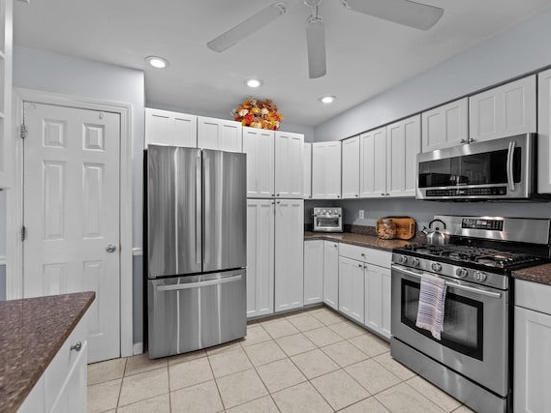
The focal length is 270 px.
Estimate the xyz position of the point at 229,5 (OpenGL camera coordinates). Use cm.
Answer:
(-29, 128, -170)

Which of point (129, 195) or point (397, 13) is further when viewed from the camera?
point (129, 195)

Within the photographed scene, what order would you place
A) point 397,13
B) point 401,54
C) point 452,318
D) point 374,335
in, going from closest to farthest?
point 397,13 < point 452,318 < point 401,54 < point 374,335

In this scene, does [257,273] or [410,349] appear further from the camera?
[257,273]

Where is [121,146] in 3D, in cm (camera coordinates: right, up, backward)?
(-133, 52, -231)

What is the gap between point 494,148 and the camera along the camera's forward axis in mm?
1926

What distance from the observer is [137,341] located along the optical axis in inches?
93.9

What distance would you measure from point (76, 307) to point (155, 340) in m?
1.35

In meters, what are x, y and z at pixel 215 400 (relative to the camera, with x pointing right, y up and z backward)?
(-0.40, -1.30, -1.78)

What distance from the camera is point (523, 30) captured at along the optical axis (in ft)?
6.05

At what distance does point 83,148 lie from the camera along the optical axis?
2202 mm

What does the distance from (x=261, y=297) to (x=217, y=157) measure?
1587 mm

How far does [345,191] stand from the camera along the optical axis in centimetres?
344

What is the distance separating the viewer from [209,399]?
179 cm

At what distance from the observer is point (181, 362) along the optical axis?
2.24 meters

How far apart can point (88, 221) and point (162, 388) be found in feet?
4.70

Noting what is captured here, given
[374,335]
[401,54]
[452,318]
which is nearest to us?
[452,318]

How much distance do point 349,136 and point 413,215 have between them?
1.28m

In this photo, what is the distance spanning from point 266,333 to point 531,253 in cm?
232

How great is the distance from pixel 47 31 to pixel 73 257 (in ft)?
5.59

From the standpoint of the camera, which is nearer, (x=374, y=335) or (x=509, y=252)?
(x=509, y=252)

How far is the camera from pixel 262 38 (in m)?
2.02

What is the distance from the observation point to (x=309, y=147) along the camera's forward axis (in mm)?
3542
